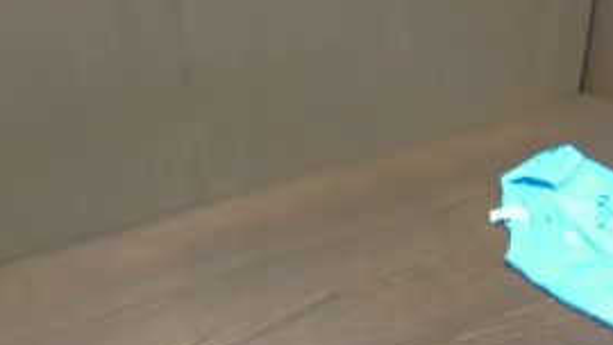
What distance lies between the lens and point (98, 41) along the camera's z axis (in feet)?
2.816

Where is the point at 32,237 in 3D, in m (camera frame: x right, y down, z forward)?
(-0.362, 0.086, 0.936)

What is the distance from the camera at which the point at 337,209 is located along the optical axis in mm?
1023

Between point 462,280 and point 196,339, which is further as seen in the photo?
point 462,280

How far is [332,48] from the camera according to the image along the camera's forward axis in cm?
102.5

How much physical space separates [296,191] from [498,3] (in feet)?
1.328

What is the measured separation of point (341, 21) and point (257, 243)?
0.320 meters

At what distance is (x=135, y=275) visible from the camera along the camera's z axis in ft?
2.975

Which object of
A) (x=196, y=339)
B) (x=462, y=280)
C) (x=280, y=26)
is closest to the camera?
(x=196, y=339)

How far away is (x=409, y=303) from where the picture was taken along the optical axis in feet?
2.814

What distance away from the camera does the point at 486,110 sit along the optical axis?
121.7 cm

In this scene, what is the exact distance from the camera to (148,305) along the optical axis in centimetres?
85.9

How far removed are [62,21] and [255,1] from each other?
24.6 centimetres

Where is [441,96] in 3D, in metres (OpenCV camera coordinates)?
(0.199, -0.115, 1.158)

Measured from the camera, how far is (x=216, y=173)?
1028 millimetres

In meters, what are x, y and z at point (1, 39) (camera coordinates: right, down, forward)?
(-0.348, -0.152, 0.801)

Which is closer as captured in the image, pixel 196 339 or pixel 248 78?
pixel 196 339

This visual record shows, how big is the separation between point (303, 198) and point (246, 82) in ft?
0.605

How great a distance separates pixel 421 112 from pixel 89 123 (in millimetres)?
509

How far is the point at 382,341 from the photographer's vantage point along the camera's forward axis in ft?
2.637

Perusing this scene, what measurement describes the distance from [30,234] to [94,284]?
0.120 meters

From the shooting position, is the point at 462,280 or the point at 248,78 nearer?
the point at 462,280

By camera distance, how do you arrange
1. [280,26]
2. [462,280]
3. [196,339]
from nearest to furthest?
1. [196,339]
2. [462,280]
3. [280,26]
